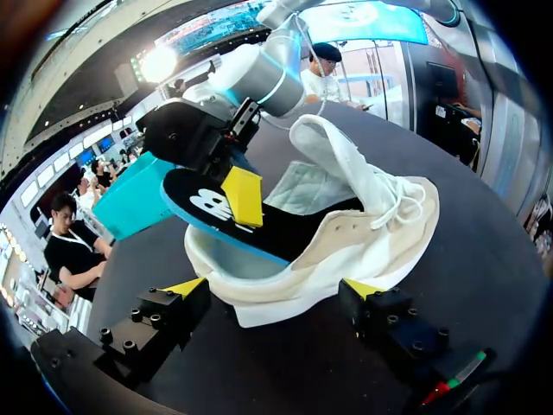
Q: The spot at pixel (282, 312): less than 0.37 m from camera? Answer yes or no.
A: Yes.
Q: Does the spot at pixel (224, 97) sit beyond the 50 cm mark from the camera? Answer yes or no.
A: No.
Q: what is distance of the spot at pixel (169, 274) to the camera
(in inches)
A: 10.4
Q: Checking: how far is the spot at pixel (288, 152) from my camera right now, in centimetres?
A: 45.5
